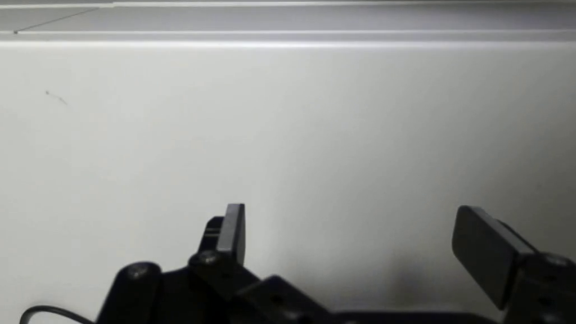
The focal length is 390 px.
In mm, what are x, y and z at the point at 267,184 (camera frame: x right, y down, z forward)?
(-18, 20, 329)

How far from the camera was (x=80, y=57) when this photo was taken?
11.17 inches

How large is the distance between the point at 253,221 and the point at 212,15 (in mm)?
215

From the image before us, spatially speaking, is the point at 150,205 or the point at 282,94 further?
the point at 150,205

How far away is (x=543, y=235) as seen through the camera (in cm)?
33.7

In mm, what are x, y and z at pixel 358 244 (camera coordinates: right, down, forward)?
(64, 77, 356)

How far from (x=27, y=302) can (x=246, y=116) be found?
36.1 cm

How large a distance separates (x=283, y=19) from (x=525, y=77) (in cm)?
20.1

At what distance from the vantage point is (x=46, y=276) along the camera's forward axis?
0.408 m

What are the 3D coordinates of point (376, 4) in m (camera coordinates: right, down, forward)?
(0.109, -0.195, 0.485)

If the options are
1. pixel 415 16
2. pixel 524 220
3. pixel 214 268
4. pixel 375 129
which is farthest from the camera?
pixel 415 16

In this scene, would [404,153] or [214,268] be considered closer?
[214,268]

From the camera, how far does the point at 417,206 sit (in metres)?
0.330

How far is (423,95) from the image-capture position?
0.929 feet

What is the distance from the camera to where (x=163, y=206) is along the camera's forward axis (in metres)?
0.349

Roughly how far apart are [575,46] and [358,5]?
0.862ft

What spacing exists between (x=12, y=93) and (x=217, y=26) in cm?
17.5

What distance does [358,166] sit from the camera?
1.034 ft

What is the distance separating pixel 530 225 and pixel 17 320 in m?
0.567

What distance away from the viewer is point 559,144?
29.5 cm

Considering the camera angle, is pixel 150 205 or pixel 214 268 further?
pixel 150 205

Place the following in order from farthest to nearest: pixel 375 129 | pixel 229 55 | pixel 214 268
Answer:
pixel 375 129, pixel 229 55, pixel 214 268

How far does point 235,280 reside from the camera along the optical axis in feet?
0.335
